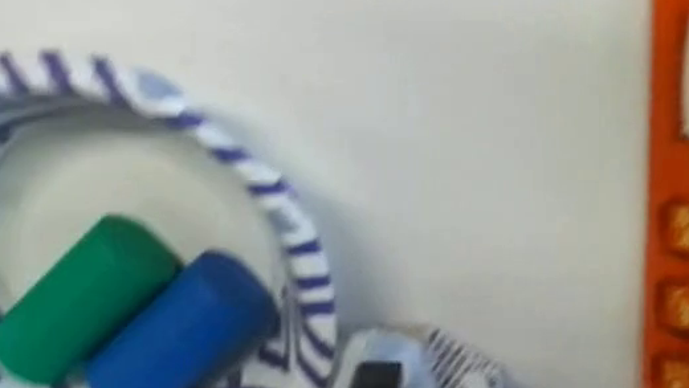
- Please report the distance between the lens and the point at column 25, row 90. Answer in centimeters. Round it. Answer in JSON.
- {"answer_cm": 30}
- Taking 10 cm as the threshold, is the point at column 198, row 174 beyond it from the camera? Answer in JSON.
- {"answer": true}
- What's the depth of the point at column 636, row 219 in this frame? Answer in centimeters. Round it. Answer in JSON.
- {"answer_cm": 30}
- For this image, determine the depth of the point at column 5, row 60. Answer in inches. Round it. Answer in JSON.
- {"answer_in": 12}
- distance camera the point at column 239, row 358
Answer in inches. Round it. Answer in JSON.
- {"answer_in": 13}
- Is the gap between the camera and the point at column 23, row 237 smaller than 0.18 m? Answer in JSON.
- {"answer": false}
